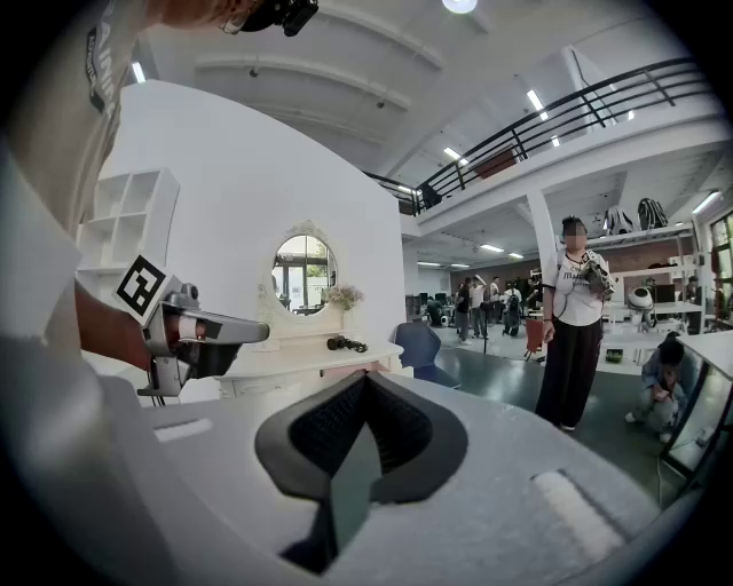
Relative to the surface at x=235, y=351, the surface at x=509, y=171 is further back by 1.57 meters.
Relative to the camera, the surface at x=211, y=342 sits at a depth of 0.15 meters.
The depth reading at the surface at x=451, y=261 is 5.06 meters.
